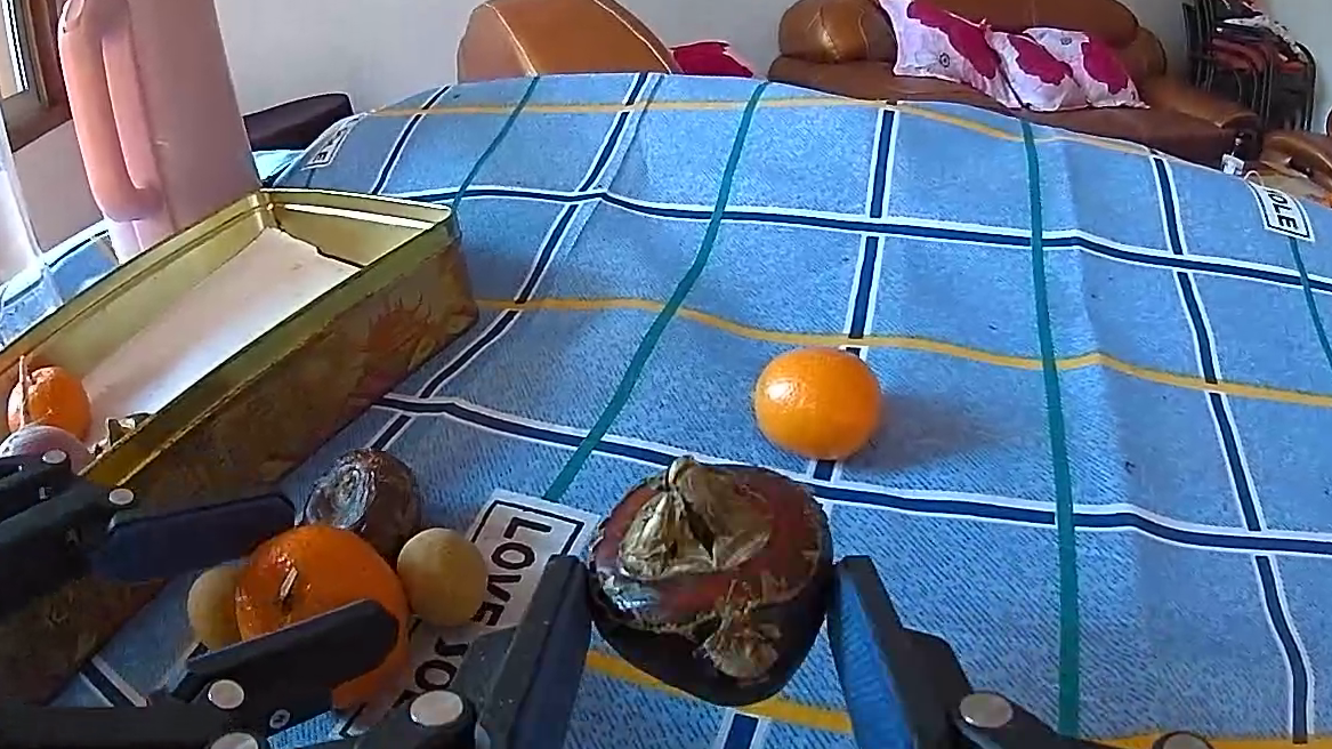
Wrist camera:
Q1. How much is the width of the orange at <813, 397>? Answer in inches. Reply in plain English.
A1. The real width of the orange at <813, 397> is roughly 1.6 inches.

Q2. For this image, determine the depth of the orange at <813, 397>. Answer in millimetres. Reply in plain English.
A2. Seen from the camera, the orange at <813, 397> lies at a depth of 213 millimetres.

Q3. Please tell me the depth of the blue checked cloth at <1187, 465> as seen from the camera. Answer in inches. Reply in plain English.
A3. From the lens, the blue checked cloth at <1187, 465> is about 8.1 inches away.

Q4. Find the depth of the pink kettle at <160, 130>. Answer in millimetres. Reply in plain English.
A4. Seen from the camera, the pink kettle at <160, 130> lies at a depth of 347 millimetres.

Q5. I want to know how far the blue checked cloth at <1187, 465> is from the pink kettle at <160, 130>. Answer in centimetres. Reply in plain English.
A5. The segment joining the blue checked cloth at <1187, 465> and the pink kettle at <160, 130> has a length of 59.9 centimetres.

